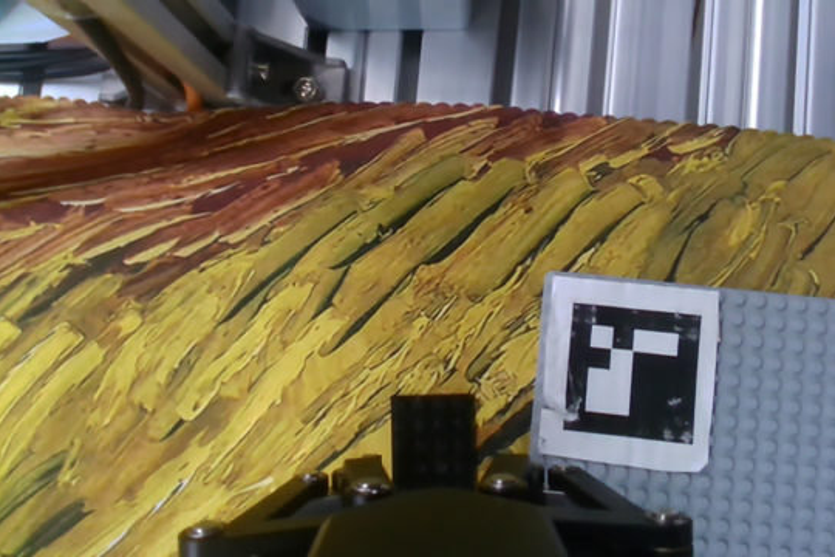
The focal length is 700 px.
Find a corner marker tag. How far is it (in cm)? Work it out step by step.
Location: (631, 330)
Edge pixels: (618, 464), (634, 282)
Span in the image = √((634 - 618)² + (464 - 282)²) = 183 px
Actual span ≈ 7.1 cm
Depth = focal length · actual span / span in the image = 700 · 7.1 / 183 = 27.2 cm
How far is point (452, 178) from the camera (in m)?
0.285
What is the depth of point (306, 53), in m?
0.279
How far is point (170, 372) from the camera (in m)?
0.282
